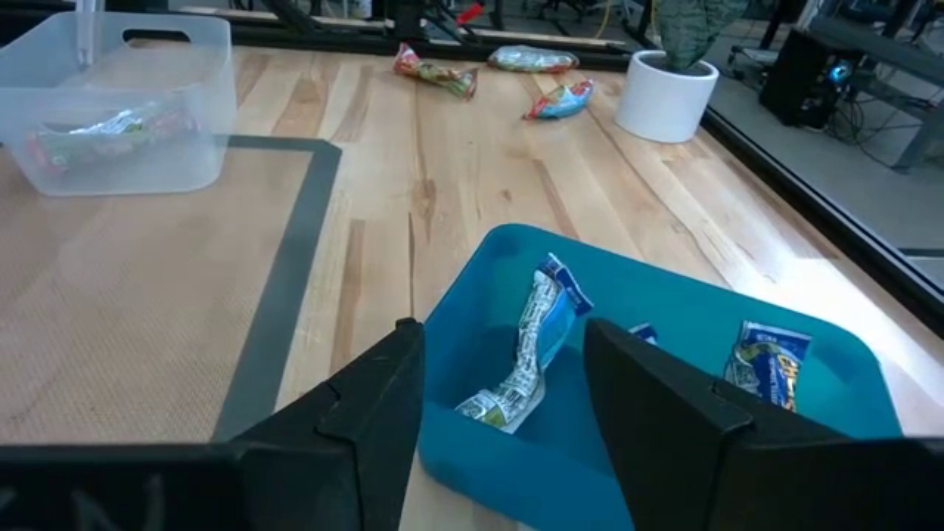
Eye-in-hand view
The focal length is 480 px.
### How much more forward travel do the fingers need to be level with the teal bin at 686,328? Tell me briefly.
Approx. 12.4 cm.

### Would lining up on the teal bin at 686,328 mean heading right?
yes

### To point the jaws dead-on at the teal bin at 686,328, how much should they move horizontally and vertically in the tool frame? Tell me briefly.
Go 10.2 cm to the right and 6.2 cm down.

